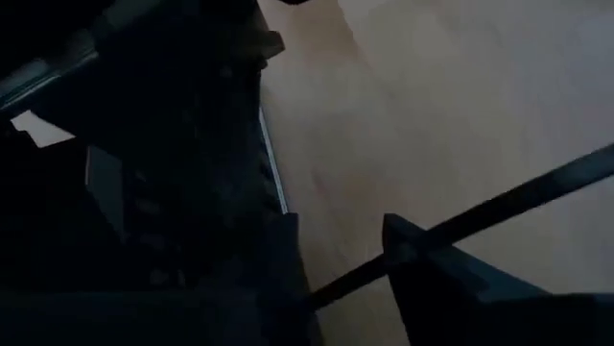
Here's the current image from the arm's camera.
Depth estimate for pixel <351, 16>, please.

6.9in

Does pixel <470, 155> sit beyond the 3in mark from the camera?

yes

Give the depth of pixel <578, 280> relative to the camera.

4.5in

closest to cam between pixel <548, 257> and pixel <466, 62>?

pixel <548, 257>

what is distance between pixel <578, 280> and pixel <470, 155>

2.3in

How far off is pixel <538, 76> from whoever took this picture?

5.3in

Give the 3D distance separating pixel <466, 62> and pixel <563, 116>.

1.8in

